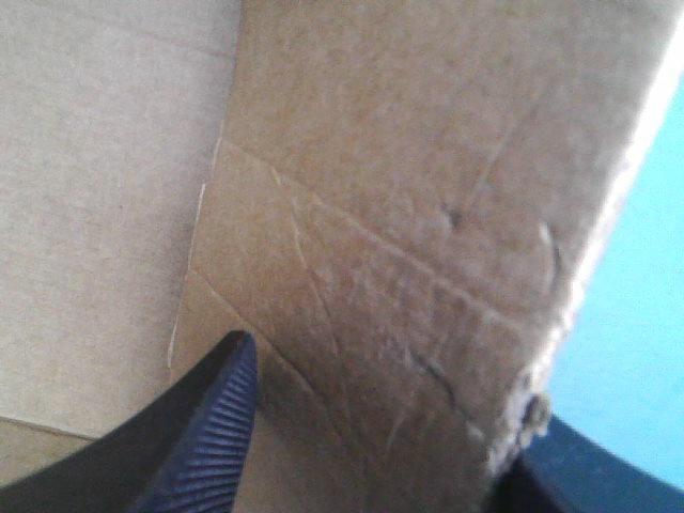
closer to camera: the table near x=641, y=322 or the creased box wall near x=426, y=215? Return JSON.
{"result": "creased box wall"}

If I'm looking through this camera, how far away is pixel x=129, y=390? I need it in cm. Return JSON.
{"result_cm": 19.9}

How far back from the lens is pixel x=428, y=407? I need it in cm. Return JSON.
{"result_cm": 8.9}

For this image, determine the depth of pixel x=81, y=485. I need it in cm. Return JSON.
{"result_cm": 6.3}

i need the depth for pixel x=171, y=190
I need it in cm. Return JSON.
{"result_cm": 19.2}

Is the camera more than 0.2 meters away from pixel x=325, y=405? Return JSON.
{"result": false}

